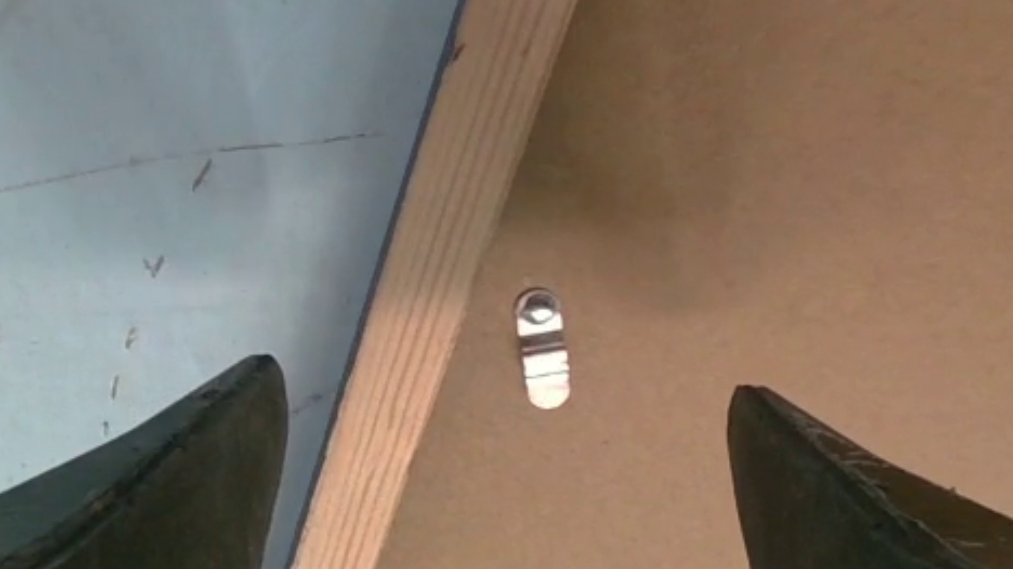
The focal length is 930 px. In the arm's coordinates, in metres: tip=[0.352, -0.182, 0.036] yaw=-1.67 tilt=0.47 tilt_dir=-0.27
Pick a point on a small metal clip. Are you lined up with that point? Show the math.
Small metal clip: pixel (535, 308)
Where the gripper would land: (490, 336)
Error right in the image ≈ 0.008 m
Error up in the image ≈ 0.006 m
Image right, in the arm's axes = (cos(yaw), sin(yaw)) = (cos(-1.67), sin(-1.67)) = (-0.099, -0.995)
Image up, in the arm's axes = (-sin(yaw), cos(yaw)) = (0.995, -0.099)
Move = error right × image right + error up × image up = 0.008 × (-0.099, -0.995) + 0.006 × (0.995, -0.099) = (0.005, -0.009) m
Target = tip + move = (0.352, -0.182) + (0.005, -0.009) = (0.357, -0.191) m
Length of the move = √(0.005² + (-0.009)²) = 0.010 m
Lined up (within 0.02 m)? 0.010 < 0.02, so yes
